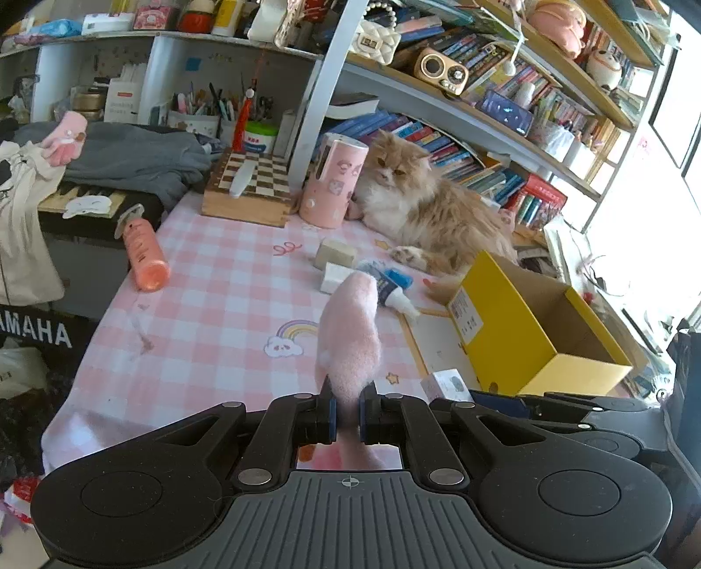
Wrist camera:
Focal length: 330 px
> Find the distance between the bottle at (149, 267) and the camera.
approximately 30.1 cm
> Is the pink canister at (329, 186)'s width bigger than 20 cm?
no
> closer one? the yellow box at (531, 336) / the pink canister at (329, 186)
the yellow box
